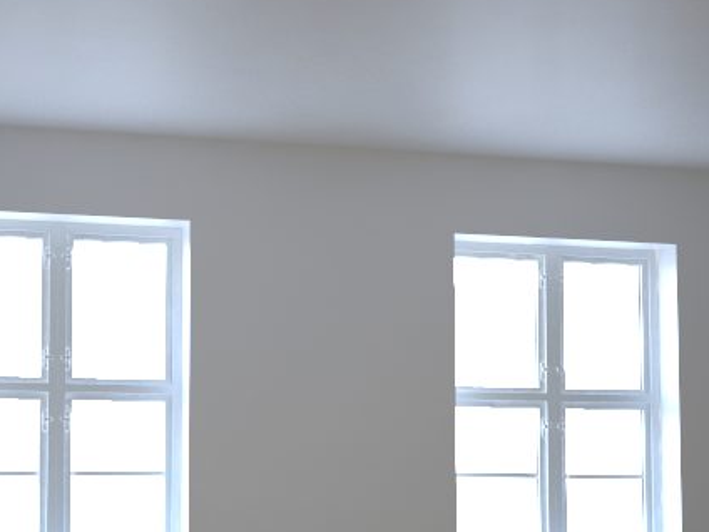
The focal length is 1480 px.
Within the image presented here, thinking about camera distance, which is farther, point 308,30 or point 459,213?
point 459,213

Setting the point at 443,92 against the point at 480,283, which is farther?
the point at 480,283

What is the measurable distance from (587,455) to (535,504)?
1.26 ft

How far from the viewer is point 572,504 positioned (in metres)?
7.55

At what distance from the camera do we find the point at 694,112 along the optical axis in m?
6.64

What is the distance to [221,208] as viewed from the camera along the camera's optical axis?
698 cm

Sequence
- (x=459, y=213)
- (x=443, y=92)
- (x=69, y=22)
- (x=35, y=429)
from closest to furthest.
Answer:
(x=69, y=22) < (x=443, y=92) < (x=35, y=429) < (x=459, y=213)

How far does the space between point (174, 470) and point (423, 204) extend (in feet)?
5.79

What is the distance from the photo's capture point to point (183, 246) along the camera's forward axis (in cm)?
707

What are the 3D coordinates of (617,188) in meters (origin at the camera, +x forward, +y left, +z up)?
(7.61, -1.32, 0.38)

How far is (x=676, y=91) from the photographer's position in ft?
20.7

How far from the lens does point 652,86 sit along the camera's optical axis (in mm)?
6223

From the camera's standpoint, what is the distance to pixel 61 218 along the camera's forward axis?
6.84 metres

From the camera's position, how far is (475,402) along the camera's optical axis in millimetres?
7452

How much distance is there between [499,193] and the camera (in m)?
7.41

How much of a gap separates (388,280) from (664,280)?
5.07ft

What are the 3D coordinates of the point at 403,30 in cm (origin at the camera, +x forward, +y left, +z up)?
(548, -18, 84)

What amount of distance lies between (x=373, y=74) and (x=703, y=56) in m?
1.27

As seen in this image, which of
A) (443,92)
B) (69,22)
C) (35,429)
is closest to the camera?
(69,22)

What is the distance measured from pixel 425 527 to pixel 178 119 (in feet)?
7.35

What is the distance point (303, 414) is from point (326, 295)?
0.58 meters

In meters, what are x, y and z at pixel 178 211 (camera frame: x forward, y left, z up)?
(6.92, 0.82, 0.25)
